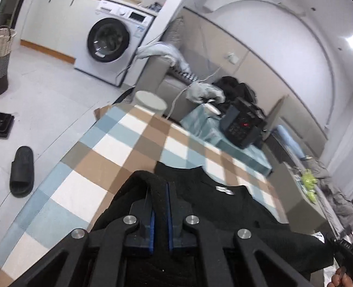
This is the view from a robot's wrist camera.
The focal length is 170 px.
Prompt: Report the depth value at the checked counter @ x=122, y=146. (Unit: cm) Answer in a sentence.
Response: Measured from the camera, the checked counter @ x=122, y=146 is 38.1 centimeters away.

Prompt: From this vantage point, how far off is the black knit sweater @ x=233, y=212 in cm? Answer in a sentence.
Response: The distance between the lens and the black knit sweater @ x=233, y=212 is 39.0 centimeters.

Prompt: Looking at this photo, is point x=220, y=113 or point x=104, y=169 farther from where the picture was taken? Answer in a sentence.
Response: Of point x=220, y=113 and point x=104, y=169, the more distant from the viewpoint is point x=220, y=113.

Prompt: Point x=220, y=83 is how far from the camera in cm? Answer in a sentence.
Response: In this image, the depth of point x=220, y=83 is roughly 221.3 centimeters.

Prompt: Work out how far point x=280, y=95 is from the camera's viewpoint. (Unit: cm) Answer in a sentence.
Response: From the lens, point x=280, y=95 is about 279.2 centimeters away.

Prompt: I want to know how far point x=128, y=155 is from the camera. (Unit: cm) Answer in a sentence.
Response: From where the picture was taken, point x=128, y=155 is about 37.0 centimeters away.

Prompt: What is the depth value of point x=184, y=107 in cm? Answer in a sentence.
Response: Along the camera's viewing axis, point x=184, y=107 is 167.8 centimeters out.

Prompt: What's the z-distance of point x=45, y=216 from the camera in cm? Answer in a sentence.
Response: From where the picture was taken, point x=45, y=216 is about 17.0 centimeters away.

